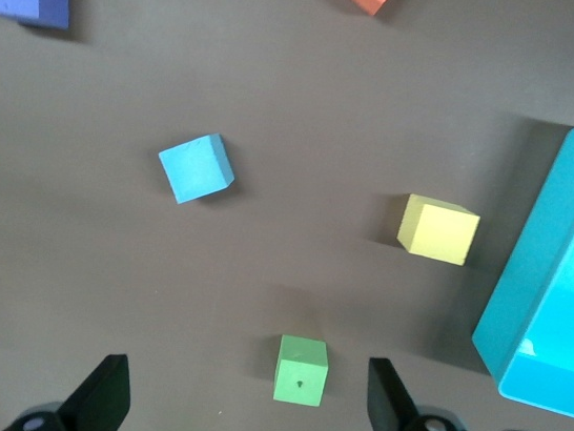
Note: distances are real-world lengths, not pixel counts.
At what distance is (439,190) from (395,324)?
18.8cm

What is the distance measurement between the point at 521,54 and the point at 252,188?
1.133ft

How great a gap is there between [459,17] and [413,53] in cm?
6.1

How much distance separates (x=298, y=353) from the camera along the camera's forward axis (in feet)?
1.700

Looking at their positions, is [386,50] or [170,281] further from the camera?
[170,281]

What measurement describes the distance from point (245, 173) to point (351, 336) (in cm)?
26.3

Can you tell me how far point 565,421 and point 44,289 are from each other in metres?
0.756

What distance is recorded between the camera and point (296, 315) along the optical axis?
0.549 metres

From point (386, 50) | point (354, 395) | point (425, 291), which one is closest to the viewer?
point (386, 50)

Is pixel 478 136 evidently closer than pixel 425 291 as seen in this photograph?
Yes

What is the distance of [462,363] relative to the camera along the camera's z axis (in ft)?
1.845

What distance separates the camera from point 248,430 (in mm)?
598

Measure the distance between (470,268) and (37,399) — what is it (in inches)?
25.49

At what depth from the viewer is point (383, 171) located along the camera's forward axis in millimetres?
499

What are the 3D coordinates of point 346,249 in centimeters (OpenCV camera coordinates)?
(7.6, 4.4, 52.4)

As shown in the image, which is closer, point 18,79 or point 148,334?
point 18,79

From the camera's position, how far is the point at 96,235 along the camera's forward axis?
528 millimetres

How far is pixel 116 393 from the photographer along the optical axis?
0.451 feet

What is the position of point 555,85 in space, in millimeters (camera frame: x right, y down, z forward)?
(308, -149, 470)

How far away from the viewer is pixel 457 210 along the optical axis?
0.458 meters

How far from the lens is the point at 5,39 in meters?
0.472

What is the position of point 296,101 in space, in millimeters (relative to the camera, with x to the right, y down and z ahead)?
(12, -134, 480)

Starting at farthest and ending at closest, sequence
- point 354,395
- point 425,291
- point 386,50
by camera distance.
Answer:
point 354,395 → point 425,291 → point 386,50
